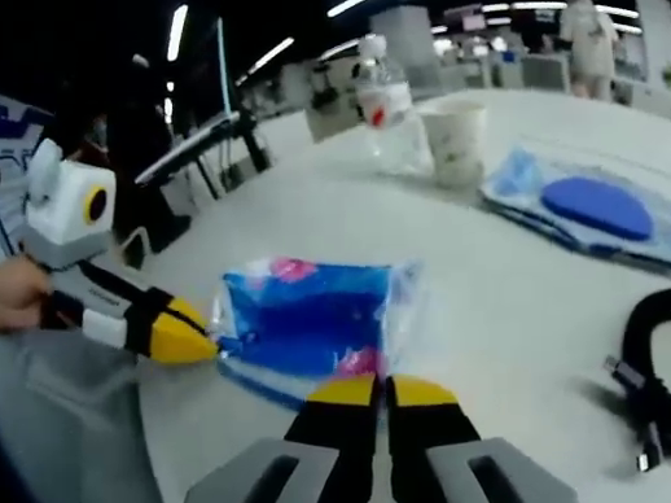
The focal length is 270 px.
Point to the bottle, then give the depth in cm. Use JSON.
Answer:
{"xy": [385, 106], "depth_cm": 27.8}

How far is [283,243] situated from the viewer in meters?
0.286

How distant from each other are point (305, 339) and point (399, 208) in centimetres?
16.1

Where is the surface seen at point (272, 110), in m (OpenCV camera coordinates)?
(-1.301, -2.692, 4.748)

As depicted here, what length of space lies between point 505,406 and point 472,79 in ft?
12.516

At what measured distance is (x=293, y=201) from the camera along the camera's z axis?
37.2cm

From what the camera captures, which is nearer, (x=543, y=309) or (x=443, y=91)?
(x=543, y=309)

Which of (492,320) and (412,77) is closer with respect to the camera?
(492,320)

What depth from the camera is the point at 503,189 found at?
207 mm

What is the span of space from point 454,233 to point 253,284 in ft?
0.516

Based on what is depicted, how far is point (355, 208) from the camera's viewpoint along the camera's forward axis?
11.55 inches

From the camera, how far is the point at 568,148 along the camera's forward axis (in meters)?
0.259

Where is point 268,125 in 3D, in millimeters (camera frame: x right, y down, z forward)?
(-509, -904, 1807)

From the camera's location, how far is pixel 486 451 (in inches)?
1.83

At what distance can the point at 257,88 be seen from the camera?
15.044 feet

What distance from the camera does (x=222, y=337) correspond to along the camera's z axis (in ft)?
0.584

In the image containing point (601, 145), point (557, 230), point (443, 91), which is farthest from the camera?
point (443, 91)

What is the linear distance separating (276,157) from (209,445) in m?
1.956
